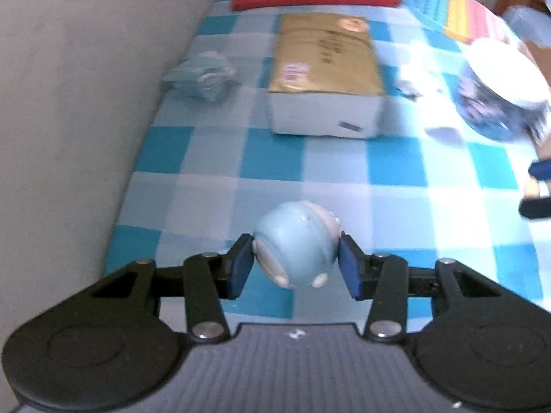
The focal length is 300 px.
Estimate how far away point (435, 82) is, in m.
0.291
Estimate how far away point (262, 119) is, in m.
0.302
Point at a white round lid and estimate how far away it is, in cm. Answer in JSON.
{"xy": [499, 65], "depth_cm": 25.2}
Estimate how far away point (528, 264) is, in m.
0.209
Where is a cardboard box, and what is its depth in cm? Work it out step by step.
Location: (325, 87)
Edge pixels: (272, 71), (380, 77)
Size in pixels = √((380 - 272)² + (77 - 71)²) = 108 px
True size ≈ 9.3 cm
Distance = focal length · true size / size in pixels = 300 · 9.3 / 108 = 25.8 cm
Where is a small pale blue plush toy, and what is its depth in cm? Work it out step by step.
Location: (296, 238)
Edge pixels: (290, 288), (300, 201)
Size in pixels = √((300 - 290)² + (288 - 201)²) = 88 px
True size ≈ 4.4 cm
Distance = focal length · true size / size in pixels = 300 · 4.4 / 88 = 15.0 cm
